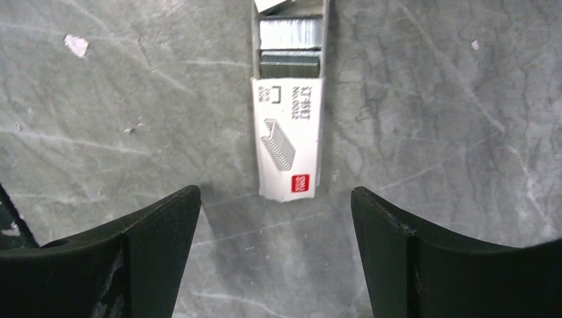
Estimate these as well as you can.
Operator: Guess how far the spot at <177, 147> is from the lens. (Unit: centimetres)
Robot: About 14.8 centimetres.
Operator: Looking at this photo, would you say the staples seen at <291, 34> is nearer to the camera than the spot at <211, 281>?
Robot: yes
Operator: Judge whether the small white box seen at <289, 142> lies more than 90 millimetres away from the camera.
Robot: yes
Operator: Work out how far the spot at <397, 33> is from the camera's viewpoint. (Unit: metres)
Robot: Around 0.129 metres.
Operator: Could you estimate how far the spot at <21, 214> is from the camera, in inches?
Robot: About 6.4 inches.
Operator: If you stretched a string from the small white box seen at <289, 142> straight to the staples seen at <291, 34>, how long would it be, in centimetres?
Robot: Around 4.6 centimetres.
